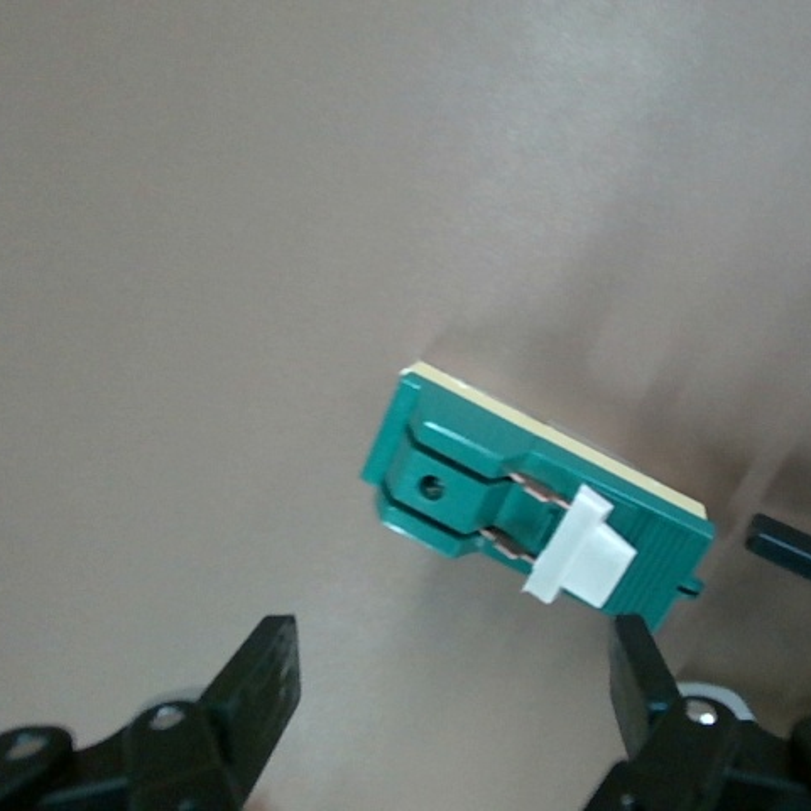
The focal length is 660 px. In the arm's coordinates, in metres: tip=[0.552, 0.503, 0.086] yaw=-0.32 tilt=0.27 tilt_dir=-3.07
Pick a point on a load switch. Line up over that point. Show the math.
Load switch: pixel (536, 517)
Spot straight below the gripper: (500, 556)
Error right in the picture ≈ 0.011 m
Error up in the picture ≈ 0.011 m
Picture right, in the arm's axes = (cos(yaw), sin(yaw)) = (cos(-0.32), sin(-0.32)) = (0.949, -0.315)
Picture up, in the arm's axes = (-sin(yaw), cos(yaw)) = (0.315, 0.949)
Move = error right * picture right + error up * picture up = 0.011 * (0.949, -0.315) + 0.011 * (0.315, 0.949) = (0.014, 0.007) m
Target = tip + move = (0.552, 0.503) + (0.014, 0.007) = (0.566, 0.510) m
Distance to move = sqrt(0.014^2 + 0.007^2) = 0.016 m
Already lined up (within 0.02 m)? 0.016 < 0.02, so yes
